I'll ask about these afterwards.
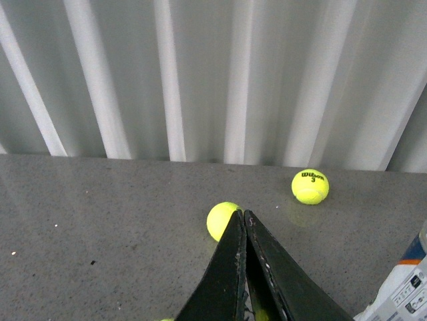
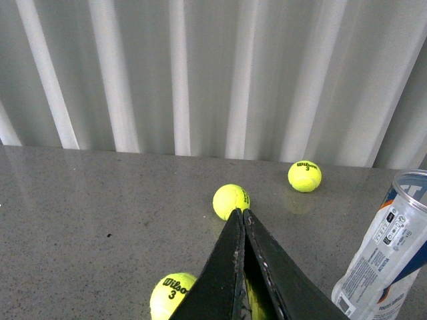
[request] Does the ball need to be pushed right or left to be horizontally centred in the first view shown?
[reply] Left.
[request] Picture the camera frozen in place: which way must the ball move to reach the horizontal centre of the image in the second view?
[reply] Left.
